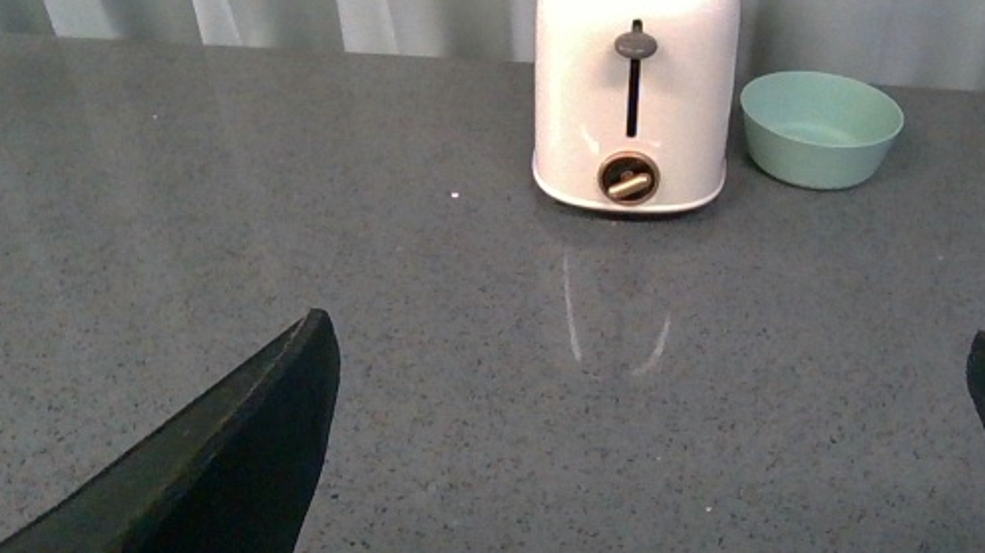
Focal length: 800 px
- remaining gripper advance to the toaster at pixel 635,68 (inches): 14.2
